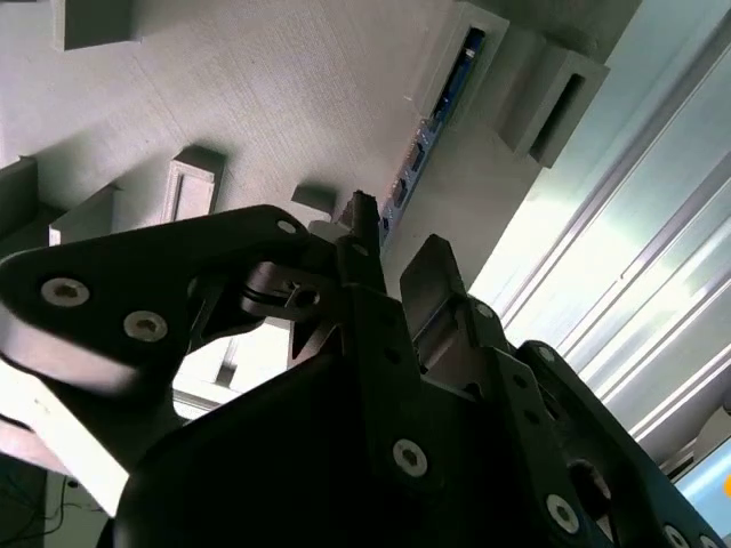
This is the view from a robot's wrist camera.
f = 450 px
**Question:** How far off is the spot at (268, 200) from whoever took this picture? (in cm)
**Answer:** 19.0 cm

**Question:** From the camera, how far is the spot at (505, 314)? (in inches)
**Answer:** 8.9 in

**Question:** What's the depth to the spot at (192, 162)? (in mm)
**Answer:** 173 mm

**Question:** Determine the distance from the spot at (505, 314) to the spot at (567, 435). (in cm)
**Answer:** 12.4 cm

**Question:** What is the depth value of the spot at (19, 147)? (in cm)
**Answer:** 18.2 cm

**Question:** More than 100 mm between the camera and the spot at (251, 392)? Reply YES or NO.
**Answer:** NO

